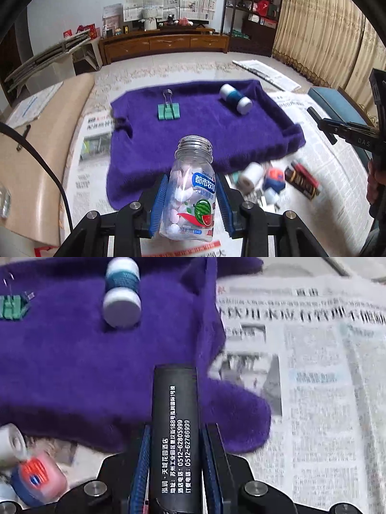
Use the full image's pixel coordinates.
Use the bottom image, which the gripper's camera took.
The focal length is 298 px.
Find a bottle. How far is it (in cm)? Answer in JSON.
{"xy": [122, 298], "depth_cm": 25.7}
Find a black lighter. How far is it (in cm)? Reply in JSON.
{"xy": [173, 442], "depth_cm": 10.6}
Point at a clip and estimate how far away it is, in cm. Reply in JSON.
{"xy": [10, 306], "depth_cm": 31.9}
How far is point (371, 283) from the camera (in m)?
0.284
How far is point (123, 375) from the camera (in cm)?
24.4
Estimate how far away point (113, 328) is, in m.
0.282
